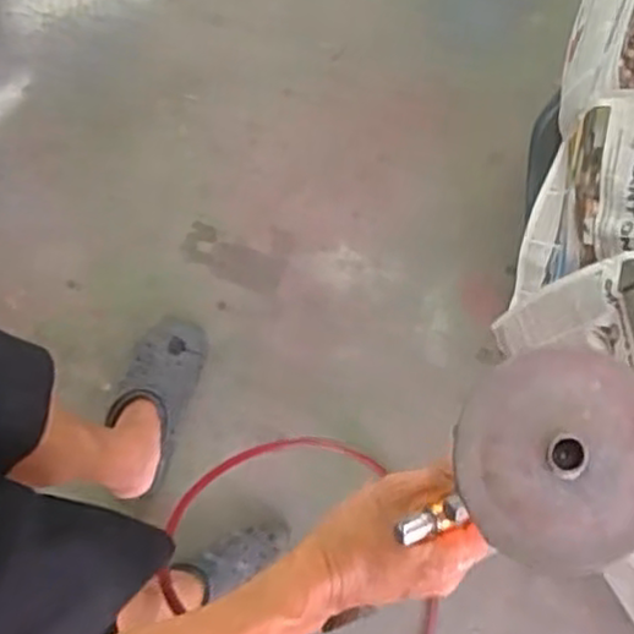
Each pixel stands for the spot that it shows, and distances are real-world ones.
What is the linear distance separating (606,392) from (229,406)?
1051mm

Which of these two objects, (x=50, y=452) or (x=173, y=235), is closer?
(x=50, y=452)

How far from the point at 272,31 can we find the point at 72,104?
14.55 inches

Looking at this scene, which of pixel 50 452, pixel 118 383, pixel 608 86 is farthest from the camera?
pixel 118 383

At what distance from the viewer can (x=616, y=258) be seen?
0.772 m

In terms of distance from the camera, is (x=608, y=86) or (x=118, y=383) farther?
(x=118, y=383)

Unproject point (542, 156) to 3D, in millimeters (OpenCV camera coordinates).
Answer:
(340, -243, 1205)

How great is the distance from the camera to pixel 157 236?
144.5 cm

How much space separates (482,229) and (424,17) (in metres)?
0.414

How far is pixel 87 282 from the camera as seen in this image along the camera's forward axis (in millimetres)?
1460

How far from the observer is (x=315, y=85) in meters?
1.460

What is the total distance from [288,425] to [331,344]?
0.145 m

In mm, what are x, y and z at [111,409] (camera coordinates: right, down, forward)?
(-301, 133, 1332)

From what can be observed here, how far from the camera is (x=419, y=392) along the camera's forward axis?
52.63 inches

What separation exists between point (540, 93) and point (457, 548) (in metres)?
1.024

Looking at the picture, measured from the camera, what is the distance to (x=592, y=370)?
0.391m

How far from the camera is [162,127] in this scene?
1.468 meters

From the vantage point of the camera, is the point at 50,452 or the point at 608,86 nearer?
the point at 608,86

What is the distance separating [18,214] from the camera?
1492 mm

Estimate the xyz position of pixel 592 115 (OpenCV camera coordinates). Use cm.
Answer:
(28.8, -21.1, 82.6)

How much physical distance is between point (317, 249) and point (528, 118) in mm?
425

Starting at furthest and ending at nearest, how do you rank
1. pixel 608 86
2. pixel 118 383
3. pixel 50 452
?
pixel 118 383 > pixel 50 452 > pixel 608 86

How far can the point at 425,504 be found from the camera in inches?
21.83
